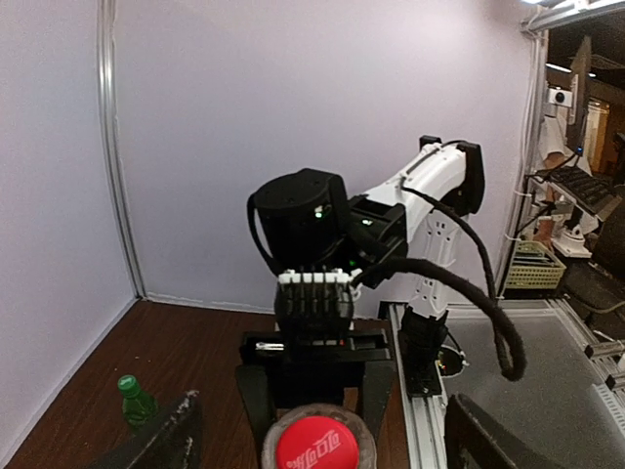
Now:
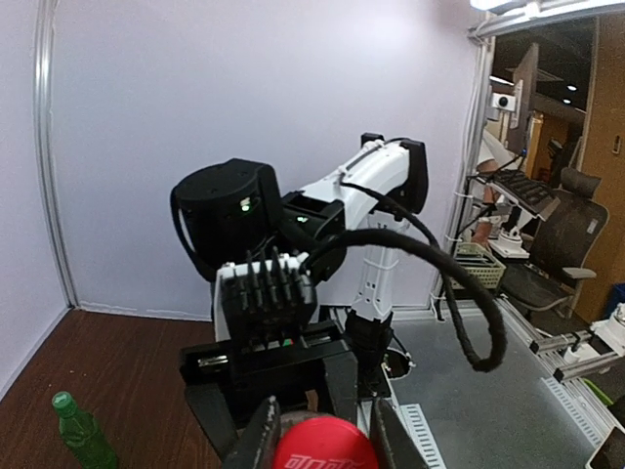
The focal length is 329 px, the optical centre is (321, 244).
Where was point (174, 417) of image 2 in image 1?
[231, 403]
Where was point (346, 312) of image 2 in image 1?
[404, 308]
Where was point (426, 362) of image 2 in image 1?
[479, 362]
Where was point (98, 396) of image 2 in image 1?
[161, 380]
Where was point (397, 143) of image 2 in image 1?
[454, 145]
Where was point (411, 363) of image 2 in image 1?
[465, 362]
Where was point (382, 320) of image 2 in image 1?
[437, 318]
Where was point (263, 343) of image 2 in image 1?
[309, 340]
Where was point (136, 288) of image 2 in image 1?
[202, 281]
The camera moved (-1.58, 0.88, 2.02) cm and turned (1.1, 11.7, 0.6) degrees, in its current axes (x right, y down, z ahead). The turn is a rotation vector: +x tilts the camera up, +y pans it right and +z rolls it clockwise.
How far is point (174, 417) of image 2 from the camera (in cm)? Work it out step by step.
In image 1: (231, 403)
Lens distortion: too large to triangulate
Depth by eye ≈ 47.6 cm
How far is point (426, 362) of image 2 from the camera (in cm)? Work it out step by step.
In image 1: (479, 362)
Lens distortion: too large to triangulate
Depth by eye ≈ 66.8 cm
